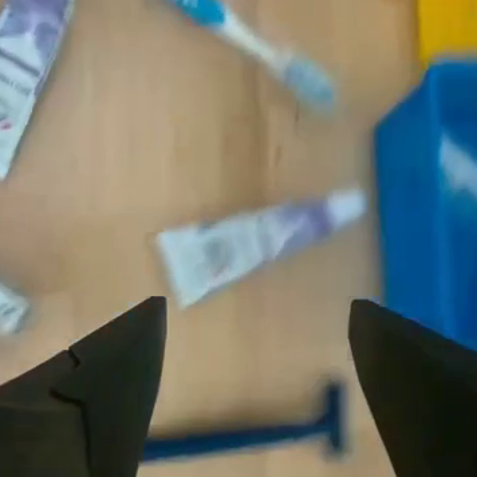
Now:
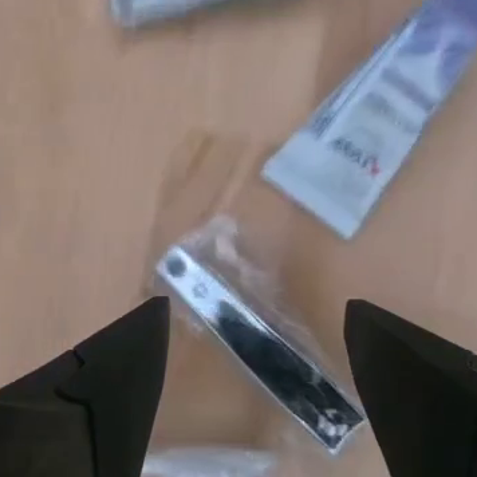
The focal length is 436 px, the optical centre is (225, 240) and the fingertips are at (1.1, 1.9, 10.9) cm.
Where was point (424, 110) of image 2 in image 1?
[33, 77]
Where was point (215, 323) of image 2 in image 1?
out of view
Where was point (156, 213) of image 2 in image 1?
out of view
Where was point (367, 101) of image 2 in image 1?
out of view
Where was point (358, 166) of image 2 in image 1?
out of view
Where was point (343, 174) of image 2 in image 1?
out of view
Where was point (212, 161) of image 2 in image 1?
out of view
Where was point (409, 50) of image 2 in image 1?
[8, 32]
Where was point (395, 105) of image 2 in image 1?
[9, 74]
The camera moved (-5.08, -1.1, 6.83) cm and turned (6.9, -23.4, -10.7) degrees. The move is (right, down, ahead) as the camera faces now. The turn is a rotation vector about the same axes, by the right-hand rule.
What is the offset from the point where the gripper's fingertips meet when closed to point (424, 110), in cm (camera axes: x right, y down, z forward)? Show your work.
Match in image 1: (33, 77)
Lens distortion: small
Corrected for the turn = (33, 77) rotated by (-6.9, 23.4, 10.7) degrees = (249, 131)
Disparity in x = 249 - 424 = -175 px
Pixels from centre = 249 - 225 = 24 px
Depth = (focal length * move right - pixels from centre * move ahead) / disparity = (436 * (-5.08) - 24 * 6.83) / (-175) = (-2214.88 - 163.92) / (-175) = -2378.8 / (-175) = 13.6 cm
Right of the camera = (x - centre x) * depth / focal length = (424 - 225) * 13.6 / 436 = 6.2 cm
Down from the camera = (y - centre y) * depth / focal length = (110 - 240) * 13.6 / 436 = -4.1 cm
Offset = (right, down, depth) - fingertips = (6.2, -4.1, 13.6) - (1.1, 1.9, 10.9) = (5.1, -6.0, 2.7) cm
Would the fingertips close on that exact spot? no
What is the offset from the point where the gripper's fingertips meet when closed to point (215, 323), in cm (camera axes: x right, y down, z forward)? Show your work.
Match in image 1: out of view, so can't triangulate
Depth by eye ≈ 13.9 cm
Right of the camera = (x - centre x) * depth / focal length = (215 - 225) * 13.9 / 436 = -0.3 cm
Down from the camera = (y - centre y) * depth / focal length = (323 - 240) * 13.9 / 436 = 2.6 cm
Offset = (right, down, depth) - fingertips = (-0.3, 2.6, 13.9) - (1.1, 1.9, 10.9) = (-1.4, 0.7, 3.0) cm
Would the fingertips close on that exact spot? no
